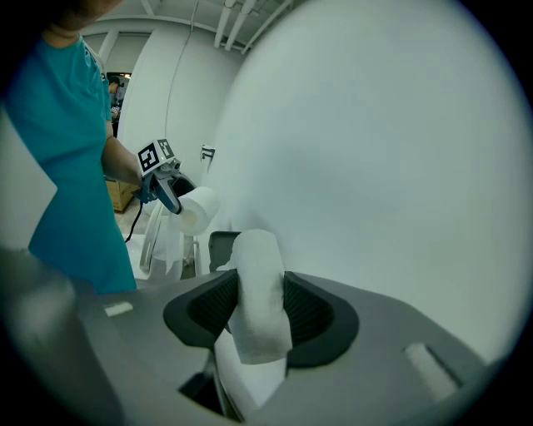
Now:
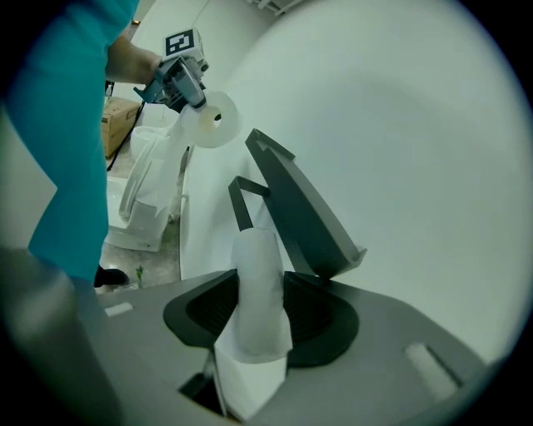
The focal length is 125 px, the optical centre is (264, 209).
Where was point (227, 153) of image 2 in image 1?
[218, 211]
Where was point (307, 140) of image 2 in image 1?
[258, 215]
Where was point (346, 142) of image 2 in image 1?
[279, 221]
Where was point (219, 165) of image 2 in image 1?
[215, 221]
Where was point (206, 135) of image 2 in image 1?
[190, 227]
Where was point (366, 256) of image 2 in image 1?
hidden
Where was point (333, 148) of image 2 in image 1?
[272, 226]
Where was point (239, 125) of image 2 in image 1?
[207, 214]
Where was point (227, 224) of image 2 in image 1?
hidden
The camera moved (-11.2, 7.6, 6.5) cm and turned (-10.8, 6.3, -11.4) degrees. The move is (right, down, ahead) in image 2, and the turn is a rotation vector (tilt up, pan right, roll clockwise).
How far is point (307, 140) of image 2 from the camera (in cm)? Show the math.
In image 1: (258, 215)
Lens distortion: too large to triangulate
Depth by eye: about 19.2 cm
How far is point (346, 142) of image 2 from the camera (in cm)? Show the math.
In image 1: (279, 221)
Lens distortion: too large to triangulate
Depth by eye: about 14.3 cm
